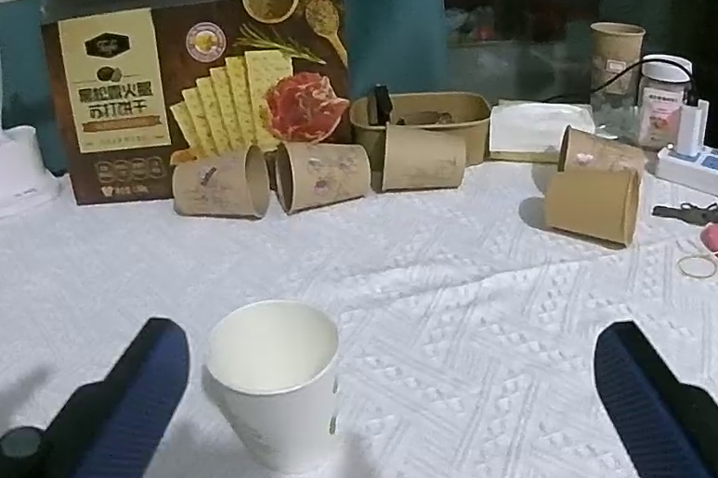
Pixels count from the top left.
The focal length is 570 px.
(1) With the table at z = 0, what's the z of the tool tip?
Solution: 19.7cm
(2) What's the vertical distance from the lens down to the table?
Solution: 28.4cm
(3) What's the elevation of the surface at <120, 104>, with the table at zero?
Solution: 11.6cm
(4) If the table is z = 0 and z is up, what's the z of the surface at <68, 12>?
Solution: 22.5cm
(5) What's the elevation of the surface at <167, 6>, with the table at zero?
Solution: 21.5cm
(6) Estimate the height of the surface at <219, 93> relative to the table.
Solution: 11.6cm
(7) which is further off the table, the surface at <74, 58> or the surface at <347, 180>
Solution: The surface at <74, 58>
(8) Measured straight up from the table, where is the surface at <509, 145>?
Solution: 2.5cm
